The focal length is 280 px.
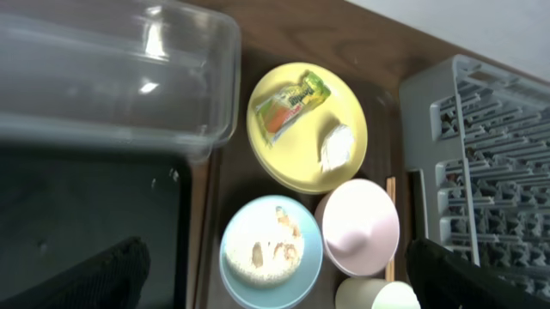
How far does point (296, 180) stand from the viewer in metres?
0.38

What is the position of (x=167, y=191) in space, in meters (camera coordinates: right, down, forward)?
(-0.126, 0.042, 0.319)

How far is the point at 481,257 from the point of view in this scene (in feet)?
1.53

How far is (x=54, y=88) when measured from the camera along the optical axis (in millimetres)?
295

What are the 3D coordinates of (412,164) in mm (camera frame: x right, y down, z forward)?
(217, 15, 445)

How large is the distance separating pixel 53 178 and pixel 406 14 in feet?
1.96

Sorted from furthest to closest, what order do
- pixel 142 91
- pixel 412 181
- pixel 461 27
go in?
1. pixel 461 27
2. pixel 412 181
3. pixel 142 91

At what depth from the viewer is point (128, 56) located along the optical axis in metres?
0.33

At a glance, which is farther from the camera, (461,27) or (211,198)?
(461,27)

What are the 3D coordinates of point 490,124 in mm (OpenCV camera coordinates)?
(400, -57, 518)

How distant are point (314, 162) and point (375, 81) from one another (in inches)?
7.72

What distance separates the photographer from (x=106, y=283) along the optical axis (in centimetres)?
7.4

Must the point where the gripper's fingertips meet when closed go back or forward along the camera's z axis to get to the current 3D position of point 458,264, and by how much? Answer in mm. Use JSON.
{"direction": "back", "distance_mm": 22}

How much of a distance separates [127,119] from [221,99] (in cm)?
12.4

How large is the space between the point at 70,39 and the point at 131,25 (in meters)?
0.07

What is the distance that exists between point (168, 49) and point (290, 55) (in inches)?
6.92

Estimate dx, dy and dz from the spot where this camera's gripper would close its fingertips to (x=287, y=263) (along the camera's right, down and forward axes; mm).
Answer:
(13, 99, 244)

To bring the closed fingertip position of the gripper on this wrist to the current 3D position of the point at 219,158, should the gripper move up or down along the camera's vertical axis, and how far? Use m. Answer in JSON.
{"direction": "up", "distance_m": 0.030}

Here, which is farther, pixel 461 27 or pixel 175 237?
pixel 461 27

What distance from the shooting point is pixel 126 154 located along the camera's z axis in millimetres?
290

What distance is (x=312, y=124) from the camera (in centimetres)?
40.5

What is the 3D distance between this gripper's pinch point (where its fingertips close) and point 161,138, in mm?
179

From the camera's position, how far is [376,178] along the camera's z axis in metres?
0.43

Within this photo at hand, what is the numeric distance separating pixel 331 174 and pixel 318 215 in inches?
2.65

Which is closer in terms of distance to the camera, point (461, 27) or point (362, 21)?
point (362, 21)

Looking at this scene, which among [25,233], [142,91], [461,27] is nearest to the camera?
[25,233]

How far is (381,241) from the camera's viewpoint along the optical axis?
1.238ft
